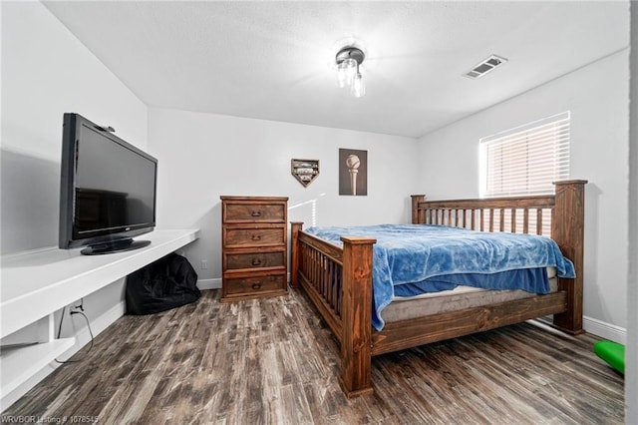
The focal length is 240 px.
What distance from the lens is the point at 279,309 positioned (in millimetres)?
2408

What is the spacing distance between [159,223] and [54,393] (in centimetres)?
185

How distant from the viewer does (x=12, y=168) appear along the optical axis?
1320 millimetres

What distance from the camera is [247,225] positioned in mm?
2676

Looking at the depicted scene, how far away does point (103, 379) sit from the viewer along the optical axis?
1.46 metres

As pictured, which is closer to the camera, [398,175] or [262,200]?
[262,200]

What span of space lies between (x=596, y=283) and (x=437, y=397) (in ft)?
5.92

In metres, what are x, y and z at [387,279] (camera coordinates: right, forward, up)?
(0.40, 1.42, -0.40)

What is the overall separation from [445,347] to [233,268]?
6.95 ft

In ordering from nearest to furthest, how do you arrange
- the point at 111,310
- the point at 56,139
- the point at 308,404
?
the point at 308,404 → the point at 56,139 → the point at 111,310

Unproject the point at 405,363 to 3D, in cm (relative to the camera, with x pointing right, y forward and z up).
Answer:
(59, 163, -103)

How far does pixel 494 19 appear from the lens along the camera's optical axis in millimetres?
1553

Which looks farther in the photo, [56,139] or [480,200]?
[480,200]

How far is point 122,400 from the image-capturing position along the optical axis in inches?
51.5

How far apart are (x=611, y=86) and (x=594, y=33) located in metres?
0.50

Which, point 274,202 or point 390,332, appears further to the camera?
point 274,202

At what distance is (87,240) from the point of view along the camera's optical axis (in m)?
1.36

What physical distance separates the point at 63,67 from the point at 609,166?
4.11m

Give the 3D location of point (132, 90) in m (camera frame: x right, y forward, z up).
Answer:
(-1.94, 2.48, 1.27)

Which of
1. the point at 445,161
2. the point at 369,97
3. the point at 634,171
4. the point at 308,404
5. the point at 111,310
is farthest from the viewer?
the point at 445,161

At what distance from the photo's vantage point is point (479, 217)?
2896 mm

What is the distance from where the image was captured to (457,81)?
2.28 m

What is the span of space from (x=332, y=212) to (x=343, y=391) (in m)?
2.43
